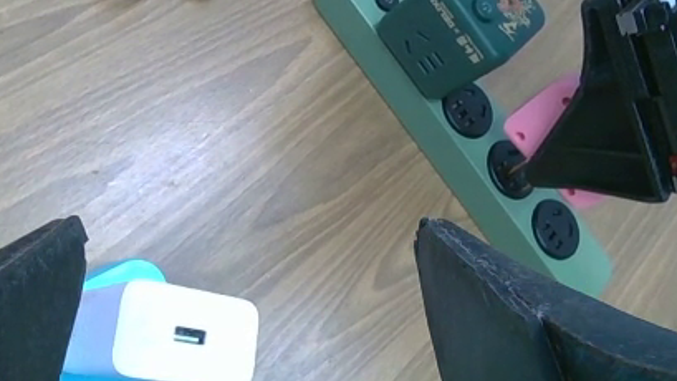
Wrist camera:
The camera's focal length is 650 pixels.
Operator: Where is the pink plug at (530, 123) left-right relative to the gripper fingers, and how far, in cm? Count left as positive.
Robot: -14.3
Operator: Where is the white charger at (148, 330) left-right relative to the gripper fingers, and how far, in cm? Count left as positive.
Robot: 3.6
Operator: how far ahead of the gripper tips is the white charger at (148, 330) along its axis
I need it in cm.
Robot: 0.7
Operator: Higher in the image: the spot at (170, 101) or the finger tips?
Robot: the spot at (170, 101)
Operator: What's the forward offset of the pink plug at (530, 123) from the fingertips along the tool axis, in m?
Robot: 0.150
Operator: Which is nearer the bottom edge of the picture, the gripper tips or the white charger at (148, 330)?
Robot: the white charger at (148, 330)
